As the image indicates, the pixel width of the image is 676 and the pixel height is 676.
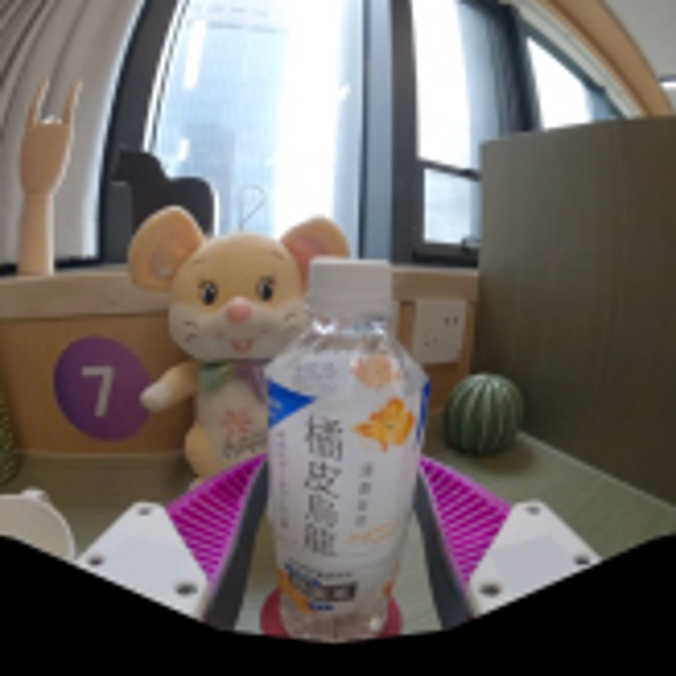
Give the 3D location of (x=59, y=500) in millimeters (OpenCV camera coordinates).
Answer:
(-263, 161, 234)

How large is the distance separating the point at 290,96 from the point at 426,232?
2.015ft

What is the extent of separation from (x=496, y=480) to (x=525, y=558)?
302 millimetres

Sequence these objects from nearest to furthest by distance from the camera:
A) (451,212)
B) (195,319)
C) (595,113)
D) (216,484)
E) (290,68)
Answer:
(216,484) → (195,319) → (290,68) → (451,212) → (595,113)

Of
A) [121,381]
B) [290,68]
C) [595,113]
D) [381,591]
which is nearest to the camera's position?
[381,591]

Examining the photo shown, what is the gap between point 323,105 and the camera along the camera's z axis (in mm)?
966

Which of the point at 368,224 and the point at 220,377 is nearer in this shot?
the point at 220,377

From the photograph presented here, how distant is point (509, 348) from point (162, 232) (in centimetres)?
42.5

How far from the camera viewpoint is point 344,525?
0.119m

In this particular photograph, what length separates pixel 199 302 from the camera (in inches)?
10.36

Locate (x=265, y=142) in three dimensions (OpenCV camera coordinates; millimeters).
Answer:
(-209, -562, 918)

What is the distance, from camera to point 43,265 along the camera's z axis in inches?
12.98

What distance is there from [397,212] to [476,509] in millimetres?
991

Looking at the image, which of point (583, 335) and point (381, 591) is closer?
point (381, 591)

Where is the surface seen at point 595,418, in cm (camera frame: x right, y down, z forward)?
(29.2, 9.6, 32.3)

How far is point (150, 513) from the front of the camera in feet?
0.297

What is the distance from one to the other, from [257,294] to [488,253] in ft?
1.114

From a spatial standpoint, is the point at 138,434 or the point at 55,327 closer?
the point at 55,327

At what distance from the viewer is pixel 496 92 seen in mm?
1179

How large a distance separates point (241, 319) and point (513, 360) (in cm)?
35.6

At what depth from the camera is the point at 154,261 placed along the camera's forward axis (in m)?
0.269

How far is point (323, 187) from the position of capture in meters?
1.035

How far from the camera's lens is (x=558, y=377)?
1.226ft
